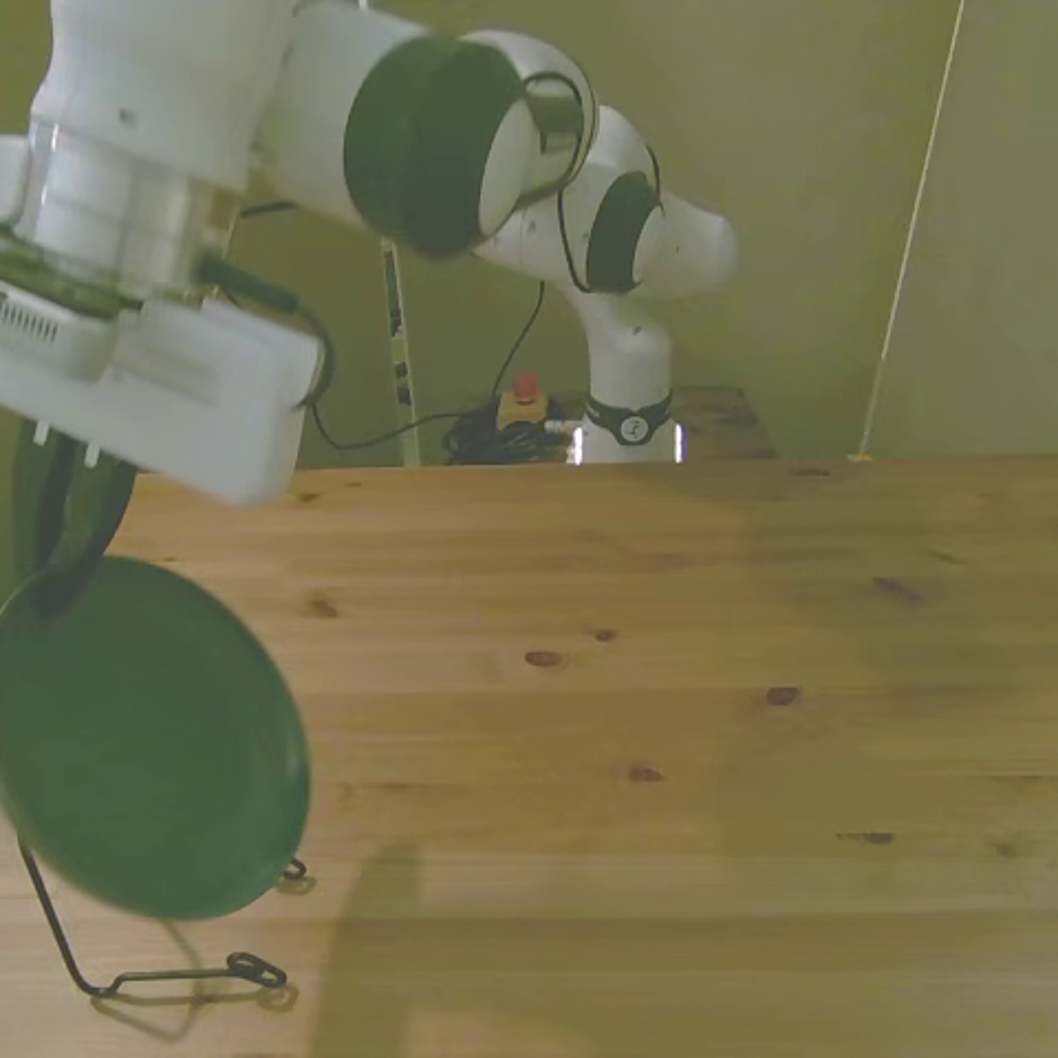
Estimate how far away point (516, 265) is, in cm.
79.1
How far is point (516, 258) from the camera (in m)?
0.780
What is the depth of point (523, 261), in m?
0.778
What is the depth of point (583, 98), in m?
0.636
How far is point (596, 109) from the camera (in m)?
0.668
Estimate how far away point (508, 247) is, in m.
0.772
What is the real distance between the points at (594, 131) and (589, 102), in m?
0.025
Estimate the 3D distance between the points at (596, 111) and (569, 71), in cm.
4.9
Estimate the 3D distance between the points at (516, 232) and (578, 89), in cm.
14.6
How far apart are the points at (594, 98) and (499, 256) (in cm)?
17.0
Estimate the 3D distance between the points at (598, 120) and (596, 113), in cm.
1.1
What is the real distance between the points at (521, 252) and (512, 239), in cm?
1.4
